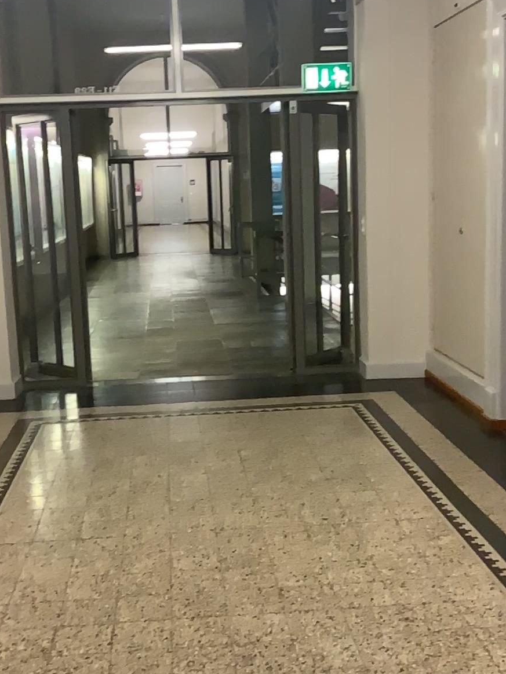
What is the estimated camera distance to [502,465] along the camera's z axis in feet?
15.6

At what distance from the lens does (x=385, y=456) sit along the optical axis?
4997mm

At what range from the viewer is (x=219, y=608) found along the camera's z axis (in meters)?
3.31

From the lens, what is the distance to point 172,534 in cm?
400

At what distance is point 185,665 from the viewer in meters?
2.93

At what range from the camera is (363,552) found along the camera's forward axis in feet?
12.4

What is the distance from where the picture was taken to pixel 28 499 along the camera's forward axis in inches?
174

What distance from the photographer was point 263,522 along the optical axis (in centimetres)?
414
